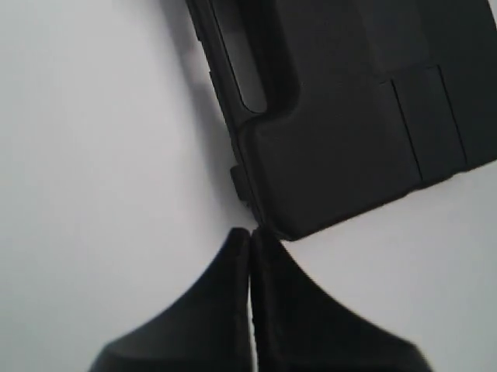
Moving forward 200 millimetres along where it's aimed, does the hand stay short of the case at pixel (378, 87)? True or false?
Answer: false
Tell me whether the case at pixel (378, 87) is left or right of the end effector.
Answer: right
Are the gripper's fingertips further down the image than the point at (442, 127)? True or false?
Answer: true
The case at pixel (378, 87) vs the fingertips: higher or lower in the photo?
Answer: higher
